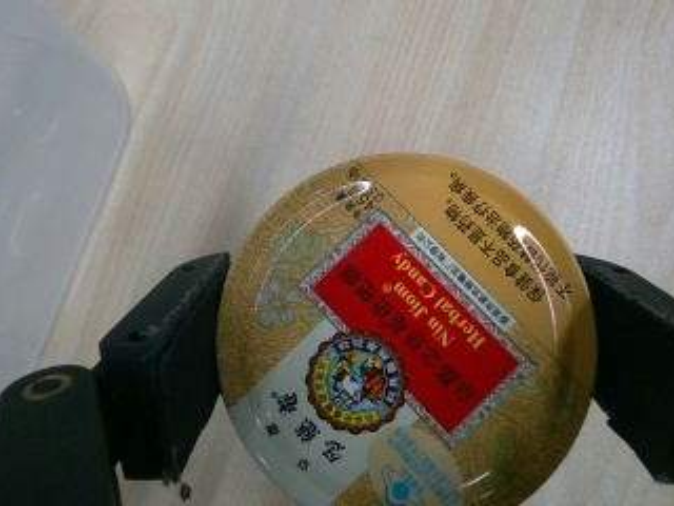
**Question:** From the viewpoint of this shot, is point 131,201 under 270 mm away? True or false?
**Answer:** True.

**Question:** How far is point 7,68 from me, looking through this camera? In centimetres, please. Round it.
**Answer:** The estimated depth of point 7,68 from the camera is 15 cm.

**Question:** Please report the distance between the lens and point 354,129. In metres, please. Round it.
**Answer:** Relative to the camera, point 354,129 sits at a depth of 0.14 m.

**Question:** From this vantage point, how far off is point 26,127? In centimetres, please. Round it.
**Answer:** The z-distance from the camera to point 26,127 is 15 cm.

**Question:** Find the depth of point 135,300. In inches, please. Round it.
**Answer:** Point 135,300 lies at roughly 6 in from the camera.

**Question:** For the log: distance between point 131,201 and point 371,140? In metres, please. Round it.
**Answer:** The segment joining point 131,201 and point 371,140 has a length of 0.08 m.

